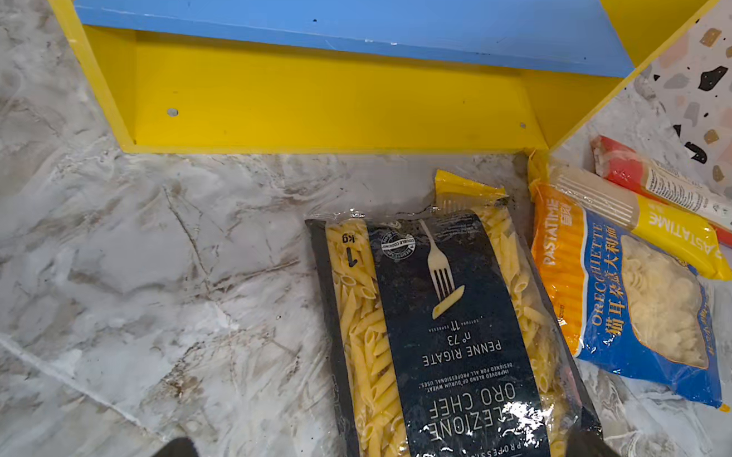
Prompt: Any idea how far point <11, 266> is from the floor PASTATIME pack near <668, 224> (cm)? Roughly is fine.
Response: 68cm.

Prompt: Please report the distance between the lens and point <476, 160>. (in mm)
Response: 479mm.

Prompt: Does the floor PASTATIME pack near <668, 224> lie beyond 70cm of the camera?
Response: No.

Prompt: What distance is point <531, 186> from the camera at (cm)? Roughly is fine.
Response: 45cm.

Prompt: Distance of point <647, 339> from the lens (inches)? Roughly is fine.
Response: 15in.

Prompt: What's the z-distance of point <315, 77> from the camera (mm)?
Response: 448mm.

